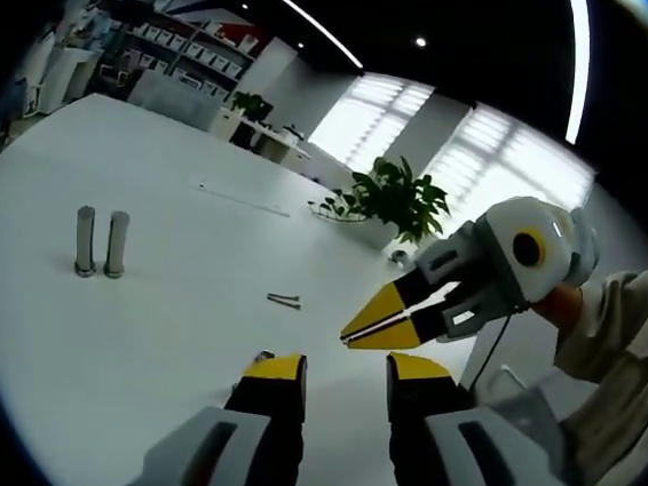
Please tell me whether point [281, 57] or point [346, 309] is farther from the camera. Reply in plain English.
I think point [281, 57].
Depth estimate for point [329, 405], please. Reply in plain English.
0.214 m, roughly.
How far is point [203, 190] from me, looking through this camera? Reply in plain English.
That's 0.452 m.
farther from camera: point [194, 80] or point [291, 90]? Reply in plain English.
That's point [291, 90].
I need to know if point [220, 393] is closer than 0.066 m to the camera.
No
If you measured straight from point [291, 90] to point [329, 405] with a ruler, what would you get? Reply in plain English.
About 5.827 m, straight-line.
